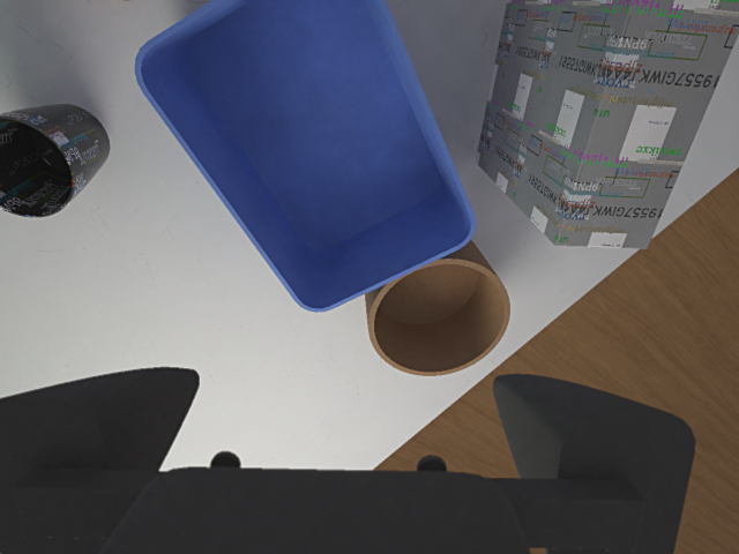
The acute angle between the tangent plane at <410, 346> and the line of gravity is 1 deg.
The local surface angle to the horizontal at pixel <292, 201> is 0 deg.
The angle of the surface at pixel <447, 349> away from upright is 1 deg.
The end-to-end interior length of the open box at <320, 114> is 19 centimeters.
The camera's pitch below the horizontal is 59 deg.
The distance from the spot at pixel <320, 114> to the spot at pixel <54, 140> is 18 centimeters.
